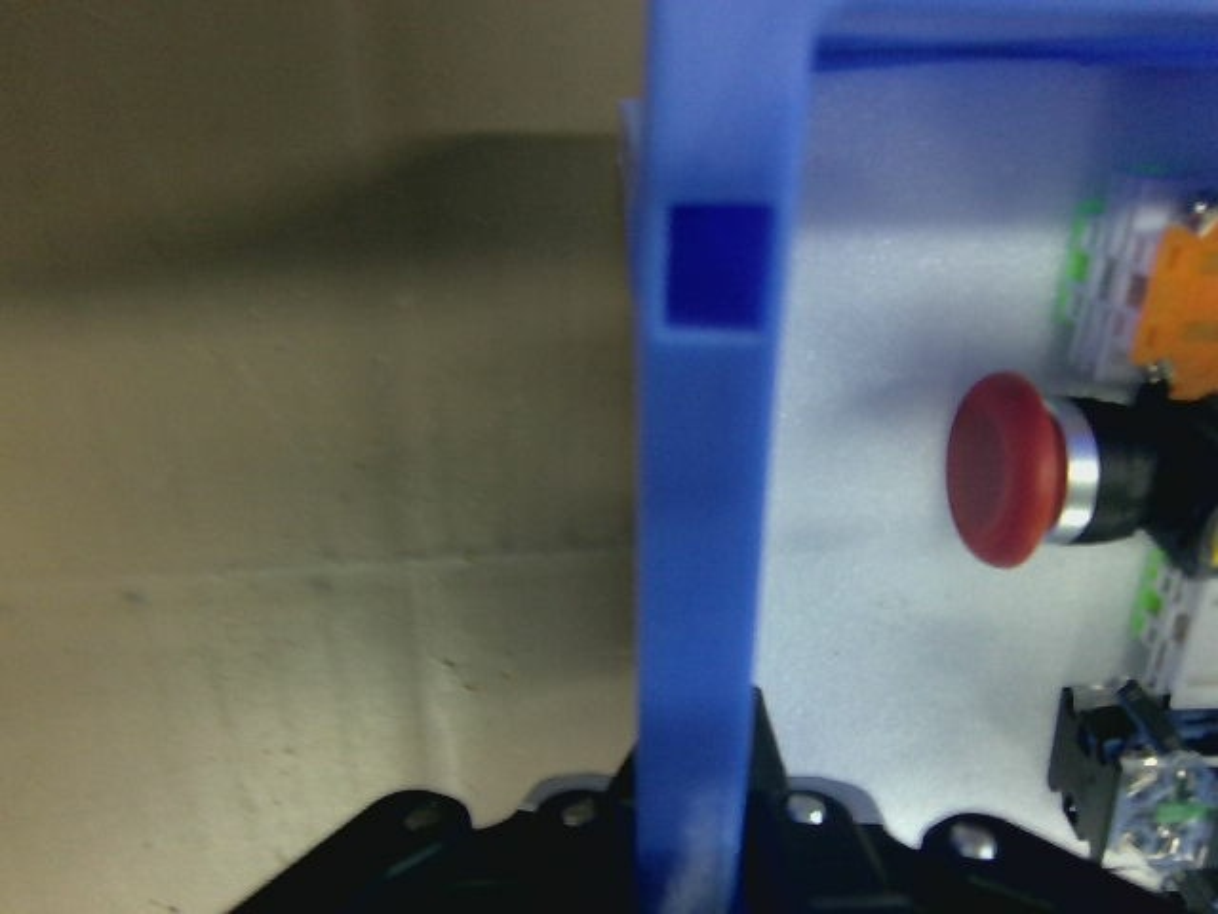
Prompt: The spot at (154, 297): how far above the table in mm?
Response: 0 millimetres

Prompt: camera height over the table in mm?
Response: 261 millimetres

